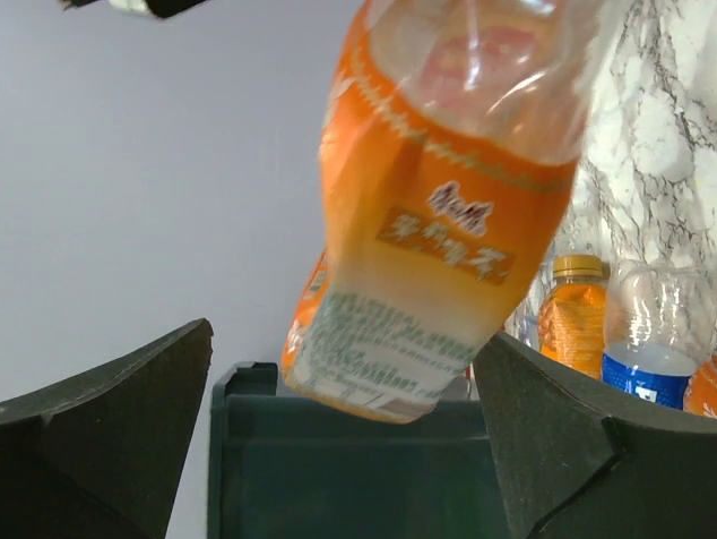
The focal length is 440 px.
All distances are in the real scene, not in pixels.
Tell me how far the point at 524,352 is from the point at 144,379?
0.303 feet

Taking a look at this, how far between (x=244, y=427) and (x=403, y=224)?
36.7cm

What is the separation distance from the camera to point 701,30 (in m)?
0.303

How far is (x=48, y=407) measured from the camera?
0.078 m

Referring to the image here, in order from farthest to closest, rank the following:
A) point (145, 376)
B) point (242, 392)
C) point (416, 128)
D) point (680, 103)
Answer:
point (242, 392) → point (680, 103) → point (145, 376) → point (416, 128)

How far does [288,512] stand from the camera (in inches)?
15.33

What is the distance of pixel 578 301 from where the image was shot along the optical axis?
0.365 metres

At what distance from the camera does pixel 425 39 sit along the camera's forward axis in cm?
8.0

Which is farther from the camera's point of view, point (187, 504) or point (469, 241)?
point (187, 504)

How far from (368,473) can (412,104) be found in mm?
403

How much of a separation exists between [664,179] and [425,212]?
1.122 feet

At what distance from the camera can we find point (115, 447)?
0.297ft

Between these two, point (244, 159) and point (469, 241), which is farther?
point (244, 159)

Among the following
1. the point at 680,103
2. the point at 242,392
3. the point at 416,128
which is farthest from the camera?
the point at 242,392

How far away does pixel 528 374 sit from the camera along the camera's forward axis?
99mm

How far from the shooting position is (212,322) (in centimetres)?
64.9

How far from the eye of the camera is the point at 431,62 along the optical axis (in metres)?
0.077

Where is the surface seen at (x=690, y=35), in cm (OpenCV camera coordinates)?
(23.5, -16.6, 31.2)

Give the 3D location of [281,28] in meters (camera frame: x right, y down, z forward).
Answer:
(-0.126, -0.391, 0.723)

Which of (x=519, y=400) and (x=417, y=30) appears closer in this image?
(x=417, y=30)

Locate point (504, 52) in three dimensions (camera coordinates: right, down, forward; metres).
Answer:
(0.026, -0.039, 0.080)

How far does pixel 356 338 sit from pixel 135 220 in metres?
0.642

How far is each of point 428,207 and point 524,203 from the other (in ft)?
0.051
